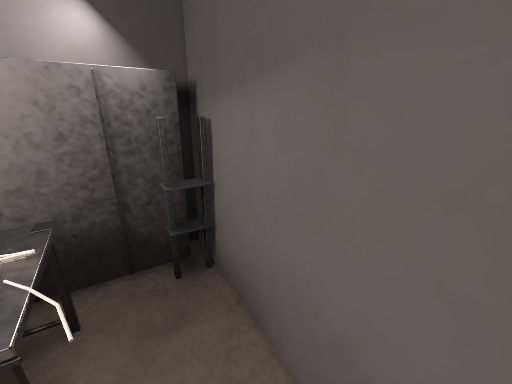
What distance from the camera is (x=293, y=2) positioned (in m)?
0.970

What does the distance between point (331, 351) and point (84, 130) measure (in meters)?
2.046

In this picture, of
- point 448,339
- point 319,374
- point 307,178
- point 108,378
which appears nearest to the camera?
point 448,339

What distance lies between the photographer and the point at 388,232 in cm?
78.4

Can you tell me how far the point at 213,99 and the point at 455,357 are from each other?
1.861 meters

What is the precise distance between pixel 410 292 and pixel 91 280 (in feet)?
7.666

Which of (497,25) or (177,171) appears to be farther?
(177,171)

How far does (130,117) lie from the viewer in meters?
1.809

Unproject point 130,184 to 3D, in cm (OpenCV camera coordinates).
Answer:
(-102.9, -6.2, 196.2)

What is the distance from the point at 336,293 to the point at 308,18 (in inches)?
44.17

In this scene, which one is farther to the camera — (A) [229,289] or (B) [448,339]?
(A) [229,289]

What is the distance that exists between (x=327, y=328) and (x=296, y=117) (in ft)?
3.246

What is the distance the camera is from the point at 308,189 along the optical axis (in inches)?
42.48

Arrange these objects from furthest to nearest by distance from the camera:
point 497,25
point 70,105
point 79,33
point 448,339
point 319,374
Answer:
point 79,33
point 70,105
point 319,374
point 448,339
point 497,25

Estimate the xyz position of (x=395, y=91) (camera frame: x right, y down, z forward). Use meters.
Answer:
(0.404, -0.291, 0.693)

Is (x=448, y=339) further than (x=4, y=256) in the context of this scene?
No

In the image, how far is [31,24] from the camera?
163.3 centimetres

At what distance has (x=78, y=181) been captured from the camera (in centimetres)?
177.0

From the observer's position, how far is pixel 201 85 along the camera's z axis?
1982 mm

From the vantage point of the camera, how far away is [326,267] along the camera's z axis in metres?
1.063

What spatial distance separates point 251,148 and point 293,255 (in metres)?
0.668

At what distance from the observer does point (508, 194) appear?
527 millimetres

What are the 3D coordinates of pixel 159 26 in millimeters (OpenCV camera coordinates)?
(-809, -1388, 2007)
